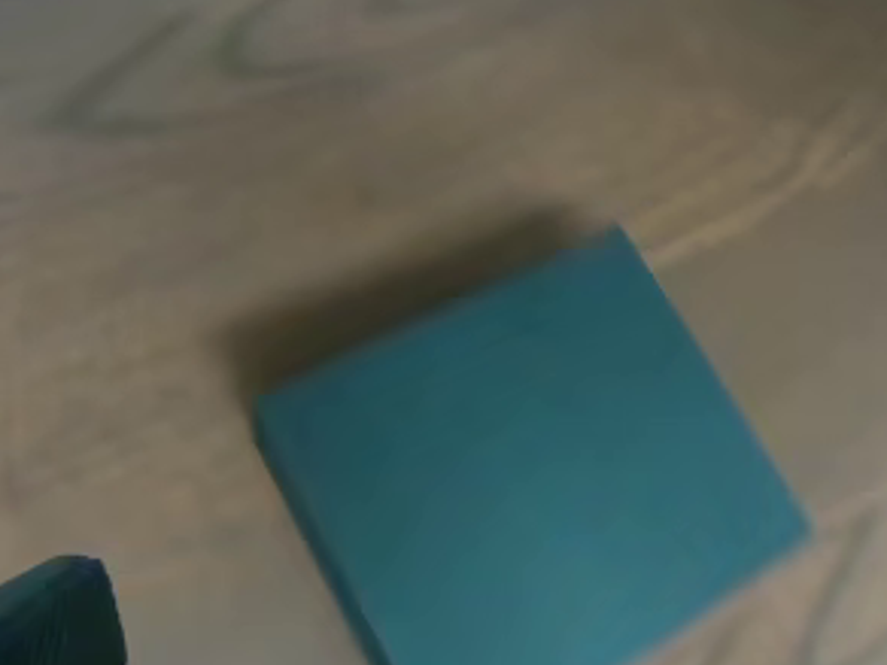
From this photo, how wide is the container? Give it in centimeters. Answer in JSON. -> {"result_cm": 20.7}
What's the camera's distance to the container? Give it in centimeters. Answer in JSON. -> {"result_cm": 44.9}
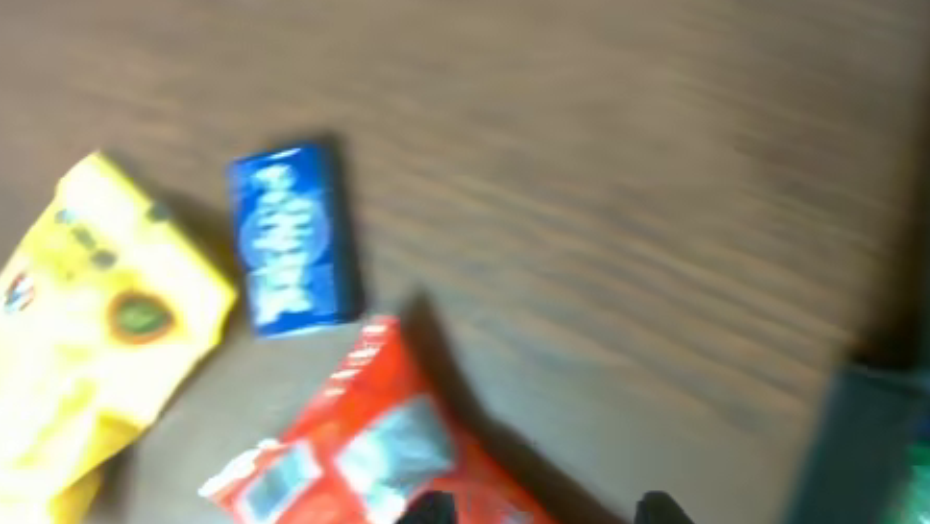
From this photo, how wide is the small blue packet? Give it in centimeters. Answer in JSON. -> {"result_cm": 4.8}
What's the camera's distance to the small blue packet? Give it in centimeters. Answer in JSON. -> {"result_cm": 28.3}
